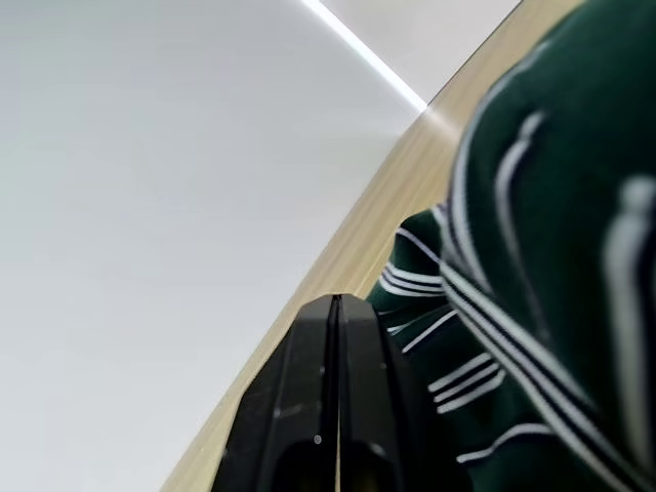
Which lies at the greater depth: point [224, 238] or point [638, 331]? point [224, 238]
How far does point [94, 255] lie from the point of view of this shot in m? 0.558
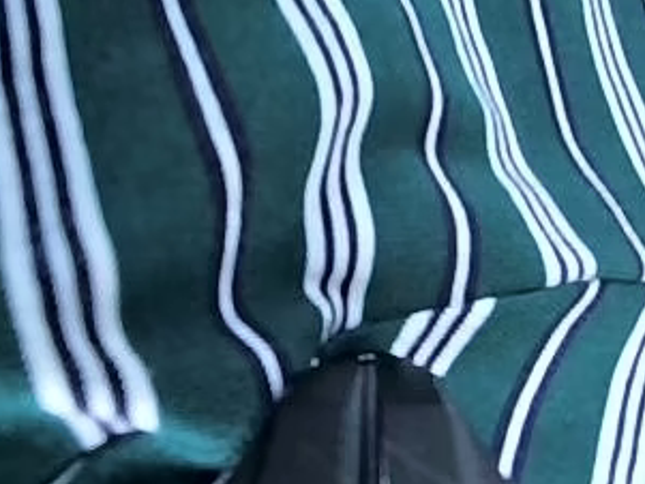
How far does point [146, 313] lie from the point of view of this shot in m? 0.085
